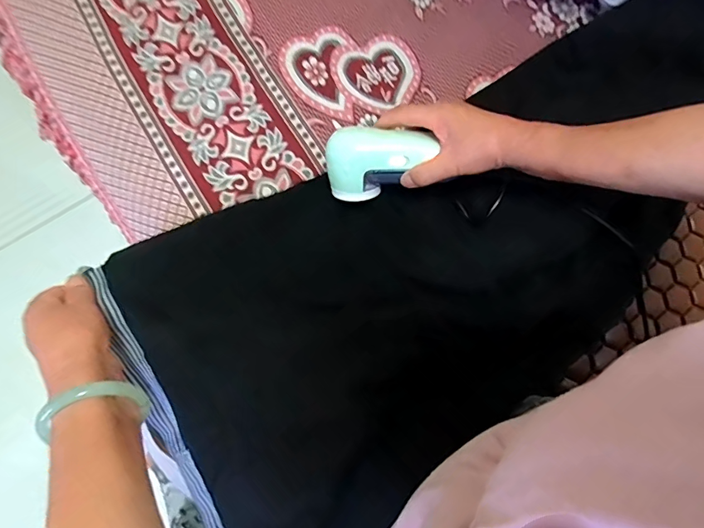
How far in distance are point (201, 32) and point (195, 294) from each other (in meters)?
0.36

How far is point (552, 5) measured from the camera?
0.61 meters

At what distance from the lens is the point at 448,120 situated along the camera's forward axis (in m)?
0.43

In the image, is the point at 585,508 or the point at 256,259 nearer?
the point at 585,508

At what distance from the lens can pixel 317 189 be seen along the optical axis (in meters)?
0.51

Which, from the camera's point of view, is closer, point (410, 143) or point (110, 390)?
point (110, 390)

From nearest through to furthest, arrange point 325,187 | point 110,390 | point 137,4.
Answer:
1. point 110,390
2. point 325,187
3. point 137,4

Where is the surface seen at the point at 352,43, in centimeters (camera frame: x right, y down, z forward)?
(0.0, -29.2, 58.6)

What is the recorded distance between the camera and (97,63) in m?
0.56

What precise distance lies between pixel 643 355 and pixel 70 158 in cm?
64.4

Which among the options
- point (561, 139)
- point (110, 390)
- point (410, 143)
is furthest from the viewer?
point (410, 143)

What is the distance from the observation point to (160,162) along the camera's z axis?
537 mm

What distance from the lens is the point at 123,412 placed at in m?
0.32

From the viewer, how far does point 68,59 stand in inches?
22.26

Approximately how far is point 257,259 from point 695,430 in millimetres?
389

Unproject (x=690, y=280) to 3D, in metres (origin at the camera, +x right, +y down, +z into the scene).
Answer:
(0.407, 0.020, 0.531)

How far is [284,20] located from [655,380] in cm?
58.6

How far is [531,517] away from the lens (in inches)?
7.59

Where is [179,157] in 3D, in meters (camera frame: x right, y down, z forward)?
(-0.211, -0.129, 0.538)

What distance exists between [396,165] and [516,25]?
31.4cm

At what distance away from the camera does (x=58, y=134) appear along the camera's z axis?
1.868 ft

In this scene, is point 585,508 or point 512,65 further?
point 512,65

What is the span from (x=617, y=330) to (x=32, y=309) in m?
0.61
